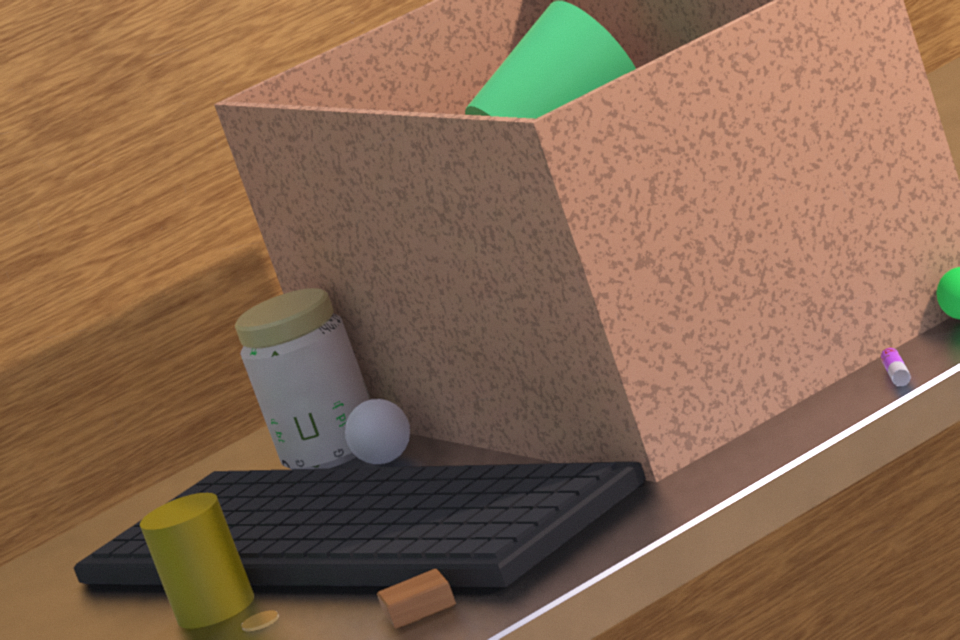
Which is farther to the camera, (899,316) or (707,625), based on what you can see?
(707,625)

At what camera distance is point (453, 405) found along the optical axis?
2.322m

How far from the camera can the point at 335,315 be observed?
238.2 centimetres

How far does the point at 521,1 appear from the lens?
99.38 inches

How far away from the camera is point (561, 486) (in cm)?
215.0

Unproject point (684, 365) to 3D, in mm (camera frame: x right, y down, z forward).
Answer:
(116, 26, 2158)

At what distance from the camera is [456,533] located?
83.94 inches

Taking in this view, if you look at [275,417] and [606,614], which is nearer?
[606,614]

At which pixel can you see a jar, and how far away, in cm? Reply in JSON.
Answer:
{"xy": [302, 376], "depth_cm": 235.3}

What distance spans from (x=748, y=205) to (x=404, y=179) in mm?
212

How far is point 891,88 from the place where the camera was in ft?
7.283

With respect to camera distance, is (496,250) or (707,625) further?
(707,625)

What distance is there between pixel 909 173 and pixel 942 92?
0.506 metres

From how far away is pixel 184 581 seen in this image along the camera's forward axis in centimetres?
217.0

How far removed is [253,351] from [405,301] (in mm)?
110

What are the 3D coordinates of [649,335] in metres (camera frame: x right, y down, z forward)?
(0.095, 0.009, 2.144)

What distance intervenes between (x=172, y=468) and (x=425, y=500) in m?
0.549

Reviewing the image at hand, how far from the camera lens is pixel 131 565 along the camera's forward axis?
7.487 feet

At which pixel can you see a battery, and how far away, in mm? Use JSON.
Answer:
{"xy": [895, 367], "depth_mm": 2171}
